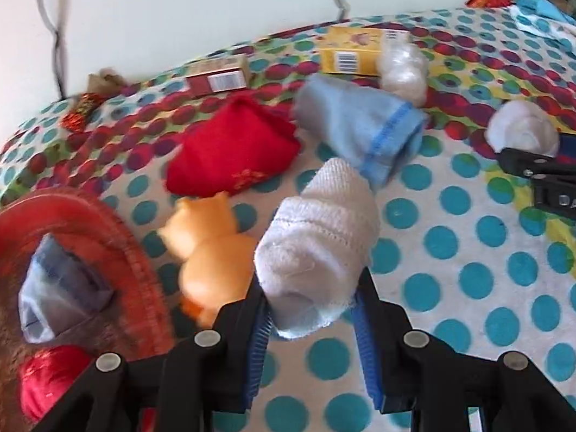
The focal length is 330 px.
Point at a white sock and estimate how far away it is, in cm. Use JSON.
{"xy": [317, 243], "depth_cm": 10.3}
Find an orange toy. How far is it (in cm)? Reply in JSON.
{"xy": [202, 236], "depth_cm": 17.7}
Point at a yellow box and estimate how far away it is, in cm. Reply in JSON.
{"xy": [347, 49], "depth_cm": 30.0}
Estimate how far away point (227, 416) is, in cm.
14.9
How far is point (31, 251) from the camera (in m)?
0.23
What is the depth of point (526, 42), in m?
0.34
